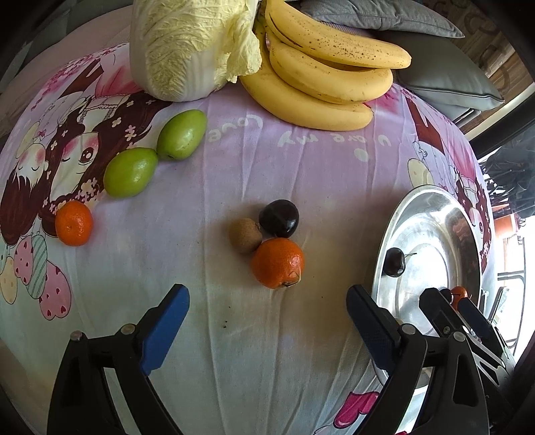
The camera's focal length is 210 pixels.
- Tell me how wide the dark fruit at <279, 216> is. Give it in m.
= 0.028
